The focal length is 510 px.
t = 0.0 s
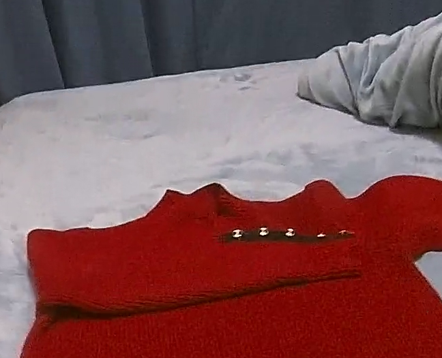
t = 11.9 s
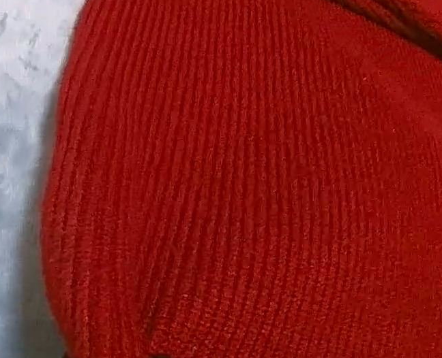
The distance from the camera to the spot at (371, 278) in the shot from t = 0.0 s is 0.572 m.
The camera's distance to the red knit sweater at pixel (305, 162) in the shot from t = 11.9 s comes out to 0.242 m.
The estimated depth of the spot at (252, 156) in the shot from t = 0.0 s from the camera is 0.936 m.
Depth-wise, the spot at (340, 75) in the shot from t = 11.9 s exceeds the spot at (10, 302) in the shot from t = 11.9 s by 0.116 m.
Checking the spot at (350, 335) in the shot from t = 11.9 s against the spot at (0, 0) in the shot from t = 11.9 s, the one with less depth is the spot at (350, 335) in the shot from t = 11.9 s.
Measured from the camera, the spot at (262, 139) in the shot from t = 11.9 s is 0.240 m away.
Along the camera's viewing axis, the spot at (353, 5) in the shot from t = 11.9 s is 0.348 m out.
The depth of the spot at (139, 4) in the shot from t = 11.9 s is 0.264 m.
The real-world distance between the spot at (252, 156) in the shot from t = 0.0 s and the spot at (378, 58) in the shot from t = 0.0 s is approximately 0.401 m.
